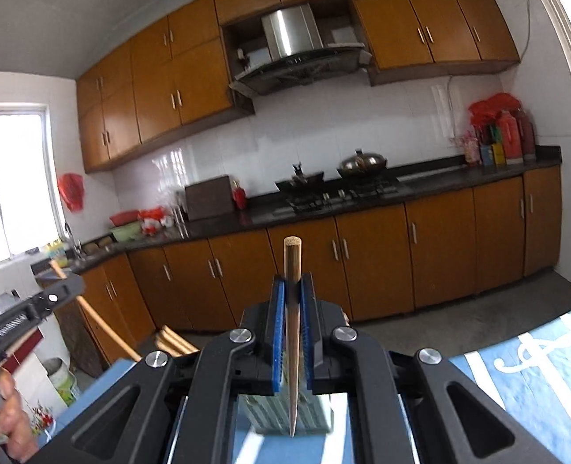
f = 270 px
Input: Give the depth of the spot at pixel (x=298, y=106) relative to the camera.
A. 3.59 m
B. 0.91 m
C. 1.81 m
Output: C
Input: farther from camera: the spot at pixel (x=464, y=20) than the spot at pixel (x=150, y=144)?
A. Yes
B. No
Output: B
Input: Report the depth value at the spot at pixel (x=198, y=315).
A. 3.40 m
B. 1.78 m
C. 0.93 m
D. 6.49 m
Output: B
